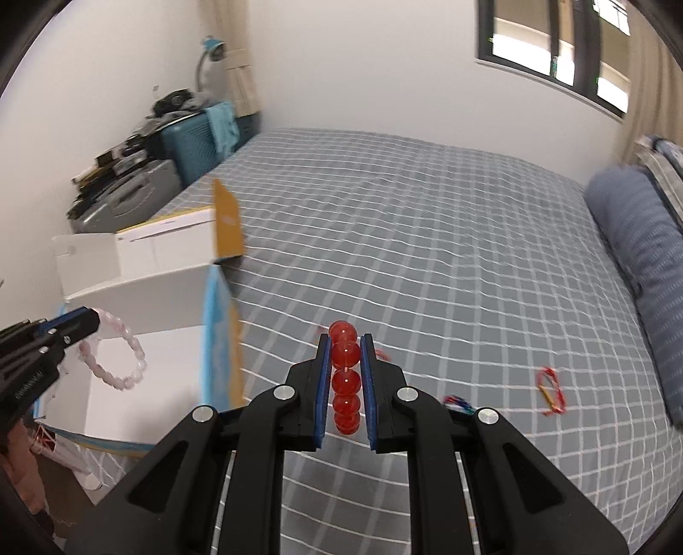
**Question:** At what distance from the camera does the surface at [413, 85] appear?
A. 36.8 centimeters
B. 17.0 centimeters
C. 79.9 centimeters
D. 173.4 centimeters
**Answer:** C. 79.9 centimeters

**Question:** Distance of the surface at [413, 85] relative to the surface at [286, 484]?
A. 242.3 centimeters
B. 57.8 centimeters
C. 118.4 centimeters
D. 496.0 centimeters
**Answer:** C. 118.4 centimeters

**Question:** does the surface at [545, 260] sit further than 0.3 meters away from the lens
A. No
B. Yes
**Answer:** B. Yes

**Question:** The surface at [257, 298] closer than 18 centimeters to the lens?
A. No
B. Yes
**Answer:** A. No

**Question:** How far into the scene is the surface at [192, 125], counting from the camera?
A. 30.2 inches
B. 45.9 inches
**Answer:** A. 30.2 inches

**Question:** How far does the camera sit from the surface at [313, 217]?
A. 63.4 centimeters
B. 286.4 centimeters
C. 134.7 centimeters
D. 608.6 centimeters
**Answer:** A. 63.4 centimeters

